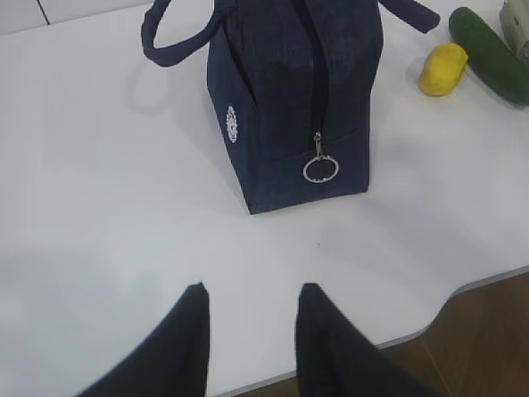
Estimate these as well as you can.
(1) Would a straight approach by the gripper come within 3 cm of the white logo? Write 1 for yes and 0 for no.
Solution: 1
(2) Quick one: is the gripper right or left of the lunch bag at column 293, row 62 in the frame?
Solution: Left
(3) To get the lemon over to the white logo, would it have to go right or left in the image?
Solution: Left
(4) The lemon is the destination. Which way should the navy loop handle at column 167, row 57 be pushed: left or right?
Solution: Right
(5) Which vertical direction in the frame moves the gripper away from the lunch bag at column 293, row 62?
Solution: Down
